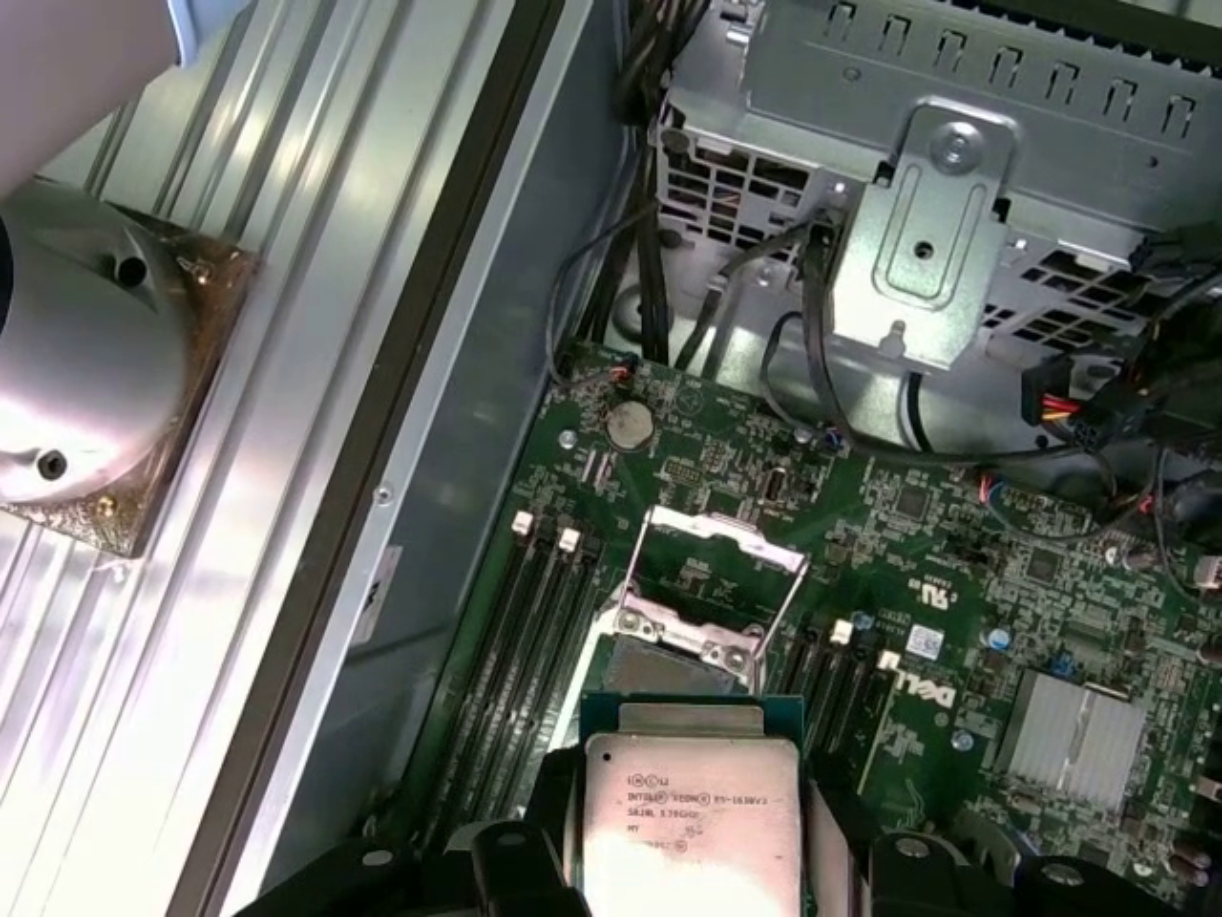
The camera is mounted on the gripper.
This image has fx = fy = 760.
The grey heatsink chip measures 4.7 centimeters across.
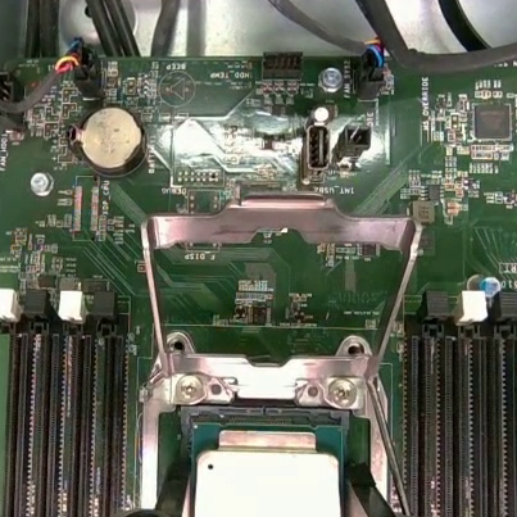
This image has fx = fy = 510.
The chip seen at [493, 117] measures 1.2 centimeters across.
